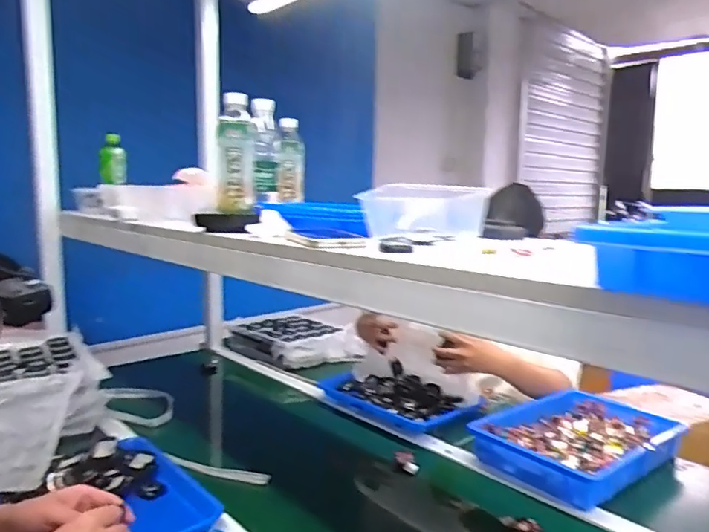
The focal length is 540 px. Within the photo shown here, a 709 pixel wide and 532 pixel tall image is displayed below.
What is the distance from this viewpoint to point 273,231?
28.73 inches

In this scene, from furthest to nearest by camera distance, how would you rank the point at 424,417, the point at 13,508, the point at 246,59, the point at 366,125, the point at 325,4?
the point at 366,125, the point at 325,4, the point at 246,59, the point at 424,417, the point at 13,508

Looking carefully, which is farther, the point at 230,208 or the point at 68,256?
the point at 68,256

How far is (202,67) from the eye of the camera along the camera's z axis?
1.385 m

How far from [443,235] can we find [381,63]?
1.953 metres

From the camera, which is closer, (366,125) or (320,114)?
(320,114)

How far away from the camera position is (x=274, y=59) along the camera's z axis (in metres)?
1.848

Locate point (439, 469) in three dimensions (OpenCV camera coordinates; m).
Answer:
(0.183, 0.439, 1.163)

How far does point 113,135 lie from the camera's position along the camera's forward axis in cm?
139.0

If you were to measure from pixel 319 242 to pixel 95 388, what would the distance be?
0.687 metres

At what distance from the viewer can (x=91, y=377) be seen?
1047 mm

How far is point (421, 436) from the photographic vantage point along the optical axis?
1038mm

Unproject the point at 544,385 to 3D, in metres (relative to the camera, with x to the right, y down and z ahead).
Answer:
(0.409, 0.258, 1.162)

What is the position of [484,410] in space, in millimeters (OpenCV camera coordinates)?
(263, 294, 1097)

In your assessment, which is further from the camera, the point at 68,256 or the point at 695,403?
the point at 695,403

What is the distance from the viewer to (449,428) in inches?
40.33

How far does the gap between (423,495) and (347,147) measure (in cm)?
156.0

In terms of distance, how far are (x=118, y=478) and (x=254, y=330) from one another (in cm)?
67.9

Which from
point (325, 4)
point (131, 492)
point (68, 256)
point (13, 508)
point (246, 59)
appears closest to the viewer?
point (13, 508)

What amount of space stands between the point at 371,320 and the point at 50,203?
779 millimetres

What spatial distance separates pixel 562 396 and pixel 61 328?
1178mm

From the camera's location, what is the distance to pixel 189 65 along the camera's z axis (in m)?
1.587

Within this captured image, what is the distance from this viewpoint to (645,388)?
8.207ft
